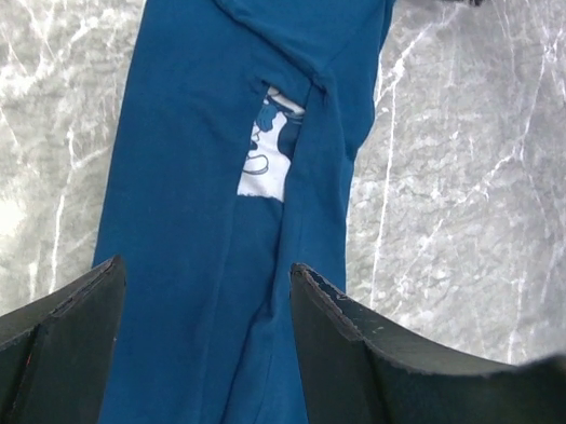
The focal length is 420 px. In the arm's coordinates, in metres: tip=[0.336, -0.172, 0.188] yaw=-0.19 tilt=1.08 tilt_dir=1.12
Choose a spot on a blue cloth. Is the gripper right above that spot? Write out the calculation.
Blue cloth: pixel (228, 188)
Spot straight below the gripper: (113, 273)
Error right in the picture ≈ 0.086 m
Error up in the picture ≈ 0.070 m
Picture right, in the arm's axes = (cos(yaw), sin(yaw)) = (cos(-0.19), sin(-0.19)) = (0.982, -0.189)
Picture up, in the arm's axes = (-sin(yaw), cos(yaw)) = (0.189, 0.982)
Move = error right × picture right + error up × picture up = 0.086 × (0.982, -0.189) + 0.070 × (0.189, 0.982) = (0.098, 0.052) m
Goal = tip + move = (0.336, -0.172) + (0.098, 0.052) = (0.434, -0.120) m
Length of the move = √(0.098² + 0.052²) = 0.111 m
Lined up (within 0.02 m)? 0.111 ≥ 0.02, so no
